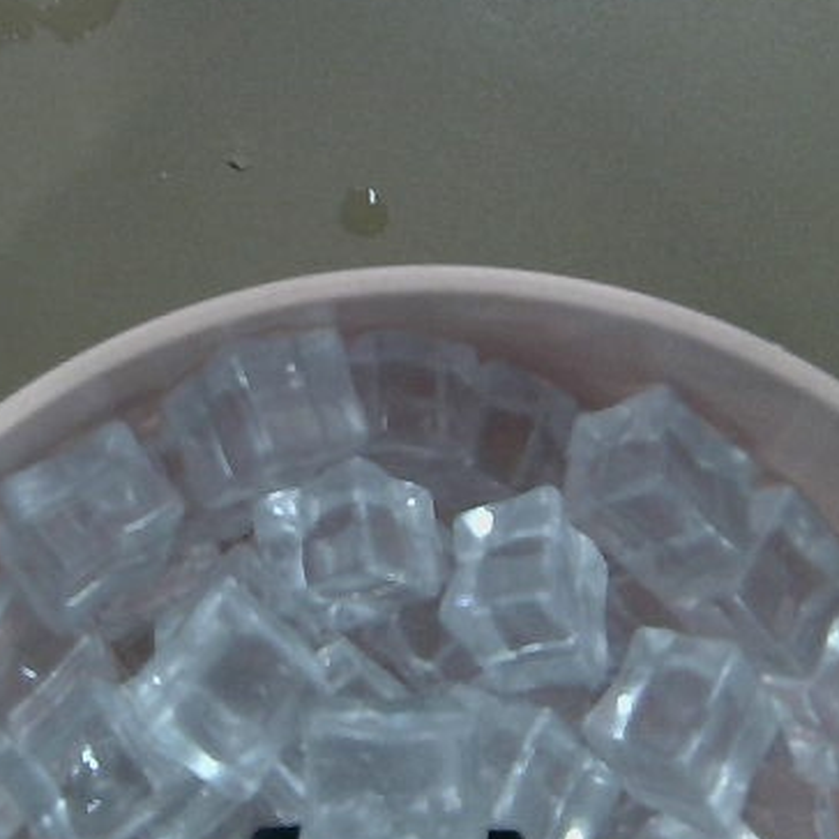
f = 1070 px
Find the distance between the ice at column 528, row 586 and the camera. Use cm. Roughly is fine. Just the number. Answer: 17
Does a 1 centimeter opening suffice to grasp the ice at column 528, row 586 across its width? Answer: No
